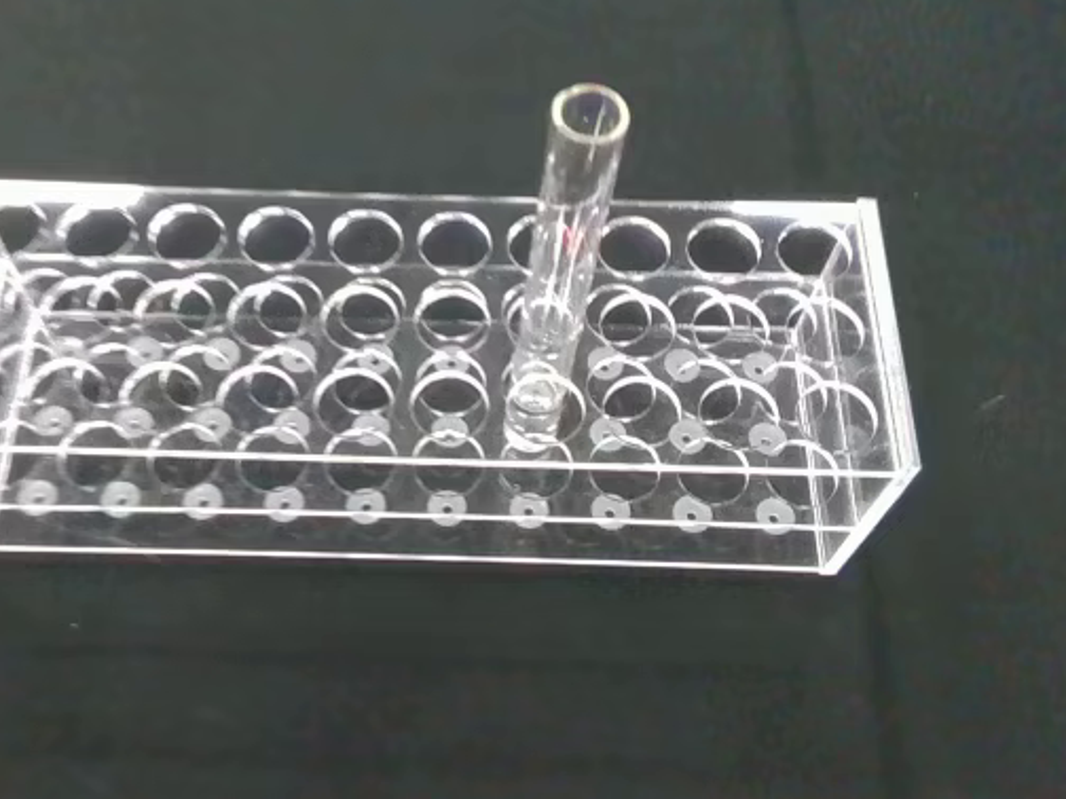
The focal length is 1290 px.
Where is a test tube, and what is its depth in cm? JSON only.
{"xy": [589, 117], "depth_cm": 27.0}
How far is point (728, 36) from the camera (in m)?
0.48
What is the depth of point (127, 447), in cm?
37.2
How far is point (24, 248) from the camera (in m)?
0.36
